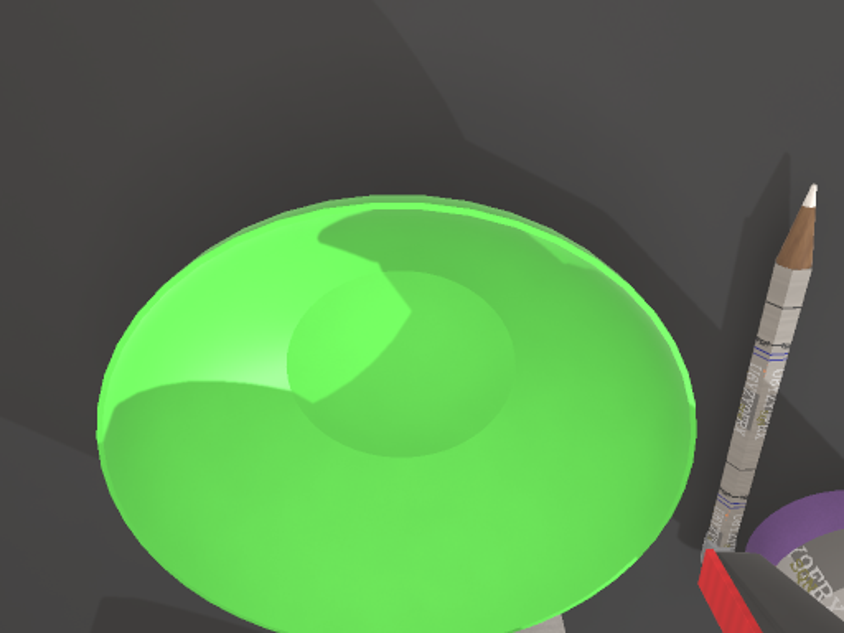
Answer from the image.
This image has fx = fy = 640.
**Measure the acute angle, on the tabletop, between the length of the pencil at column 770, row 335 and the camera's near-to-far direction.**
~2 deg

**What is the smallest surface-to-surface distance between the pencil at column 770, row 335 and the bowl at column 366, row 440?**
~44 millimetres

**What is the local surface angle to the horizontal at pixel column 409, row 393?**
~0 deg

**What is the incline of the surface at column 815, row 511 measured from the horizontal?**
~90 deg

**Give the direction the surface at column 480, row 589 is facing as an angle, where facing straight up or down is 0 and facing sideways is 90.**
~62 deg

